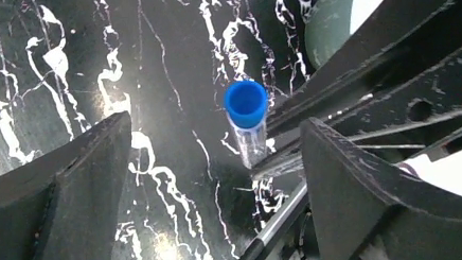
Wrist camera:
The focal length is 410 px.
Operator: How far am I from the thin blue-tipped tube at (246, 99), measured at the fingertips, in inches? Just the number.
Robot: 1.0
